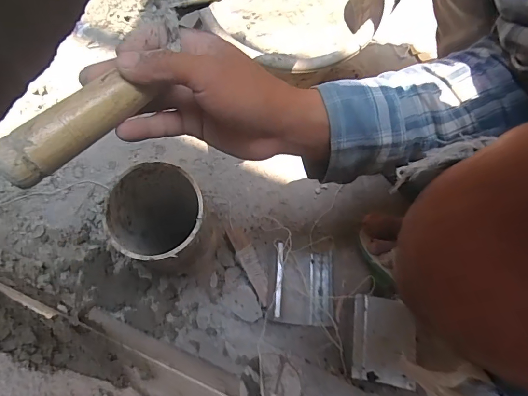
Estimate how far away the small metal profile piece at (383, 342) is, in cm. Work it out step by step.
Edge pixels: (383, 298), (383, 384)
Physical span ≈ 10.2 cm
Apparent span = 384 - 298 = 86 px
Focal length ≈ 370 px
Distance = focal length × physical span / apparent span = 370 × 10.2 / 86 = 43.9 cm
